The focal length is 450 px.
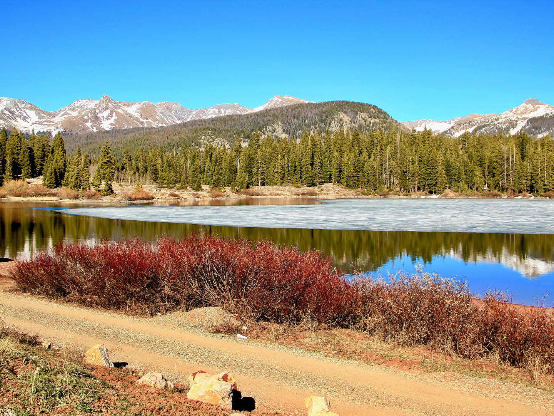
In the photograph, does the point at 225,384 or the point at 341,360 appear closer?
the point at 225,384

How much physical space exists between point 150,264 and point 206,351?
180 inches

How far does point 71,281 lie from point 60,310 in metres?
1.66

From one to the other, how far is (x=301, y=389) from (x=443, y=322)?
390 cm

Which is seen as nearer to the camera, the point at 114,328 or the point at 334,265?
the point at 114,328

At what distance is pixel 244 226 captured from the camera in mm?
32916

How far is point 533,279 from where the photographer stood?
1678cm

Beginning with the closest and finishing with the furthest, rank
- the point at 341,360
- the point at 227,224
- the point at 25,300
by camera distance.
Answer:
the point at 341,360 < the point at 25,300 < the point at 227,224

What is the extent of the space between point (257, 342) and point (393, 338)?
2816 millimetres

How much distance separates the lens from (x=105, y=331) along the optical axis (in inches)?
354

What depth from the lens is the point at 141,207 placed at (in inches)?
2427

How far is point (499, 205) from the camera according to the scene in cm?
6334

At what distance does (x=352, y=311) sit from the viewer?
10.7 m

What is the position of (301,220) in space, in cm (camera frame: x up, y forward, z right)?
(-106, 3650, 198)

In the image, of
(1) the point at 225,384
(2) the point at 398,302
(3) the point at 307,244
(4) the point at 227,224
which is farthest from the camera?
(4) the point at 227,224

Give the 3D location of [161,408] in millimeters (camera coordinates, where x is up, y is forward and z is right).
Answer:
(-2233, 4932, -1287)

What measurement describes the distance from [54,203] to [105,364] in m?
75.5

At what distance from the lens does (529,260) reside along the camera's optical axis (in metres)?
20.4

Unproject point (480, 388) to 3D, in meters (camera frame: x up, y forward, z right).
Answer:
(-2.76, 6.92, 3.12)

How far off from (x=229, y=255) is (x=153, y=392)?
660cm

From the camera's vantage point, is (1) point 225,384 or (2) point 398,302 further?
(2) point 398,302

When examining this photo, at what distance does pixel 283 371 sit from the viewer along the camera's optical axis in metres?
7.20

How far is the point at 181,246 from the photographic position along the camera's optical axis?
12.8 metres
